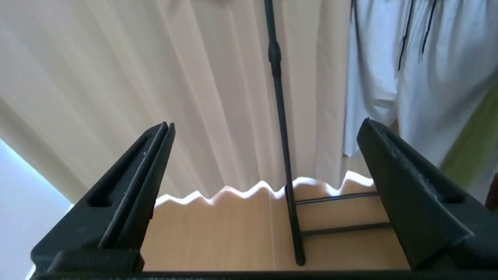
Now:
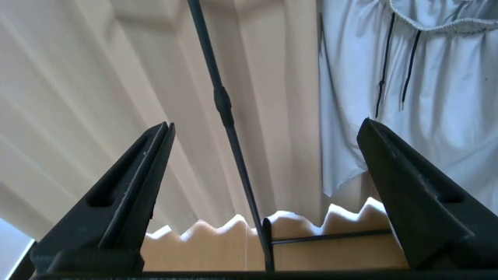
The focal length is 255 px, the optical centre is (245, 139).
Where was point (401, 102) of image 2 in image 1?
[421, 53]
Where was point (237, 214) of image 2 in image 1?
[261, 180]
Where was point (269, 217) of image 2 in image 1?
[292, 182]
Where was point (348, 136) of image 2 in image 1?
[372, 92]
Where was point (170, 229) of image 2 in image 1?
[199, 195]
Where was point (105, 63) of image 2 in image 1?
[166, 29]
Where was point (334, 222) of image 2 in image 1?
[350, 186]
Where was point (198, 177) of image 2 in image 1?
[233, 139]
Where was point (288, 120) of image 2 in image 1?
[317, 84]
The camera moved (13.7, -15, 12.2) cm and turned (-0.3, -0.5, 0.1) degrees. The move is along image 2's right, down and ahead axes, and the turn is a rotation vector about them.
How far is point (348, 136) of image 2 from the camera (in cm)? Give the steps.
Same point in image 1: (372, 92)
Lens distortion: small
With the camera's turn undone = (372, 92) rotated by (0.3, 0.5, -0.1) degrees = (375, 90)
Shift in y = 90 - 136 = -46 px
Pixels from centre = 90 - 139 = -49 px
Depth = (focal length * move down - pixels from centre * move ahead) / shift = (255 * (-15) - (-49) * 12.2) / (-46) = (-3825 - (-597.8)) / (-46) = -3227.2 / (-46) = 70.2 cm
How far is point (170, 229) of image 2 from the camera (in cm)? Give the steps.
Same point in image 1: (199, 195)
Lens distortion: small
With the camera's turn undone = (199, 195) rotated by (0.3, 0.5, -0.1) degrees = (201, 194)
Shift in y = 194 - 229 = -35 px
Pixels from centre = 194 - 139 = 55 px
Depth = (focal length * move down - pixels from centre * move ahead) / shift = (255 * (-15) - 55 * 12.2) / (-35) = (-3825 - 671) / (-35) = -4496 / (-35) = 128.5 cm
